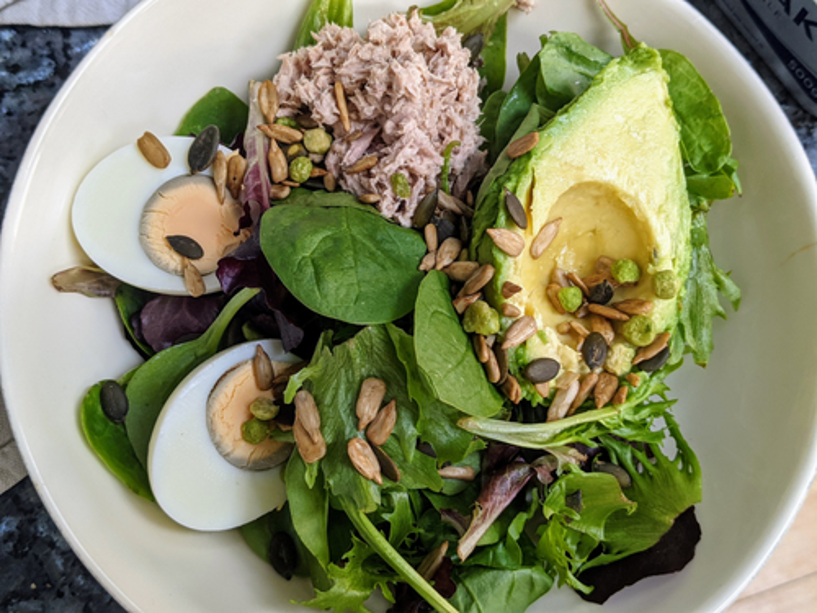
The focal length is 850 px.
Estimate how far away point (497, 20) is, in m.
0.261
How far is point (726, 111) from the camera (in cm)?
25.6
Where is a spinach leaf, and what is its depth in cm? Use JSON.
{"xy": [170, 375], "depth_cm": 24.7}
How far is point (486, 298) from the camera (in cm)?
23.1
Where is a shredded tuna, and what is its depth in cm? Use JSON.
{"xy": [389, 105], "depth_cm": 23.6}
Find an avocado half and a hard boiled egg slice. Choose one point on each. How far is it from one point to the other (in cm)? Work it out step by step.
Avocado half: pixel (598, 210), depth ≈ 23.6 cm
Hard boiled egg slice: pixel (200, 460), depth ≈ 23.8 cm
Gap across the image ≈ 13.1 cm
Depth gap = 23.8 − 23.6 = 0.2 cm
Total distance = √(gap across the image² + depth gap²) = √(13.1² + 0.2²) = 13.1 cm
